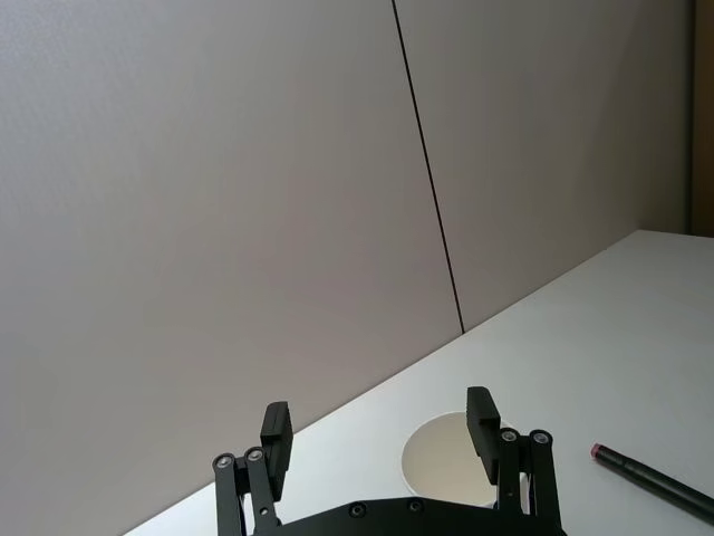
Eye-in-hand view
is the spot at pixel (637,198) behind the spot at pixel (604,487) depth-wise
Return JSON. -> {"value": true}
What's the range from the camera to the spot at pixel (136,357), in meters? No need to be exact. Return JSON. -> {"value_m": 0.44}
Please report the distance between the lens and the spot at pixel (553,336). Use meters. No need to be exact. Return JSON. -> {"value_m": 0.59}
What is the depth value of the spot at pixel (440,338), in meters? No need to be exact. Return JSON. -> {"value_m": 0.62}
